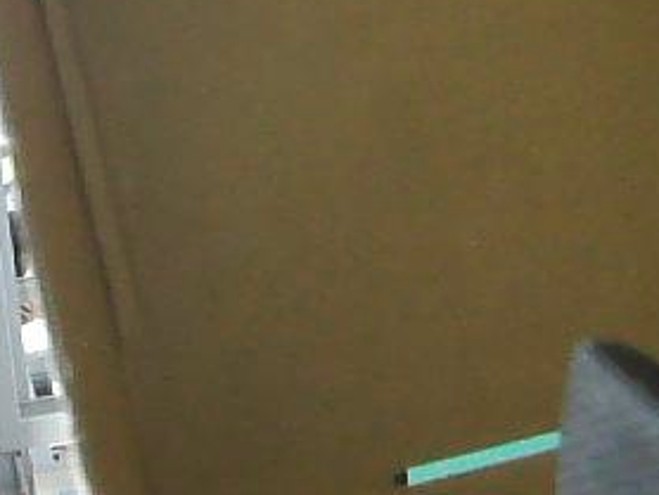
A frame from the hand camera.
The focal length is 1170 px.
Estimate the real-world distance between the spot at pixel (366, 17) and the spot at pixel (603, 453). Give it in centimeters. No need to be exact. Number only. Answer: 11
From this vantage point, how far off is the spot at pixel (36, 444) (centimeters)? No need to be exact. Number only. Answer: 161
For this image, determine the depth of the spot at pixel (631, 444). Give it in centimeters. No need to be exact. Number only. Answer: 11
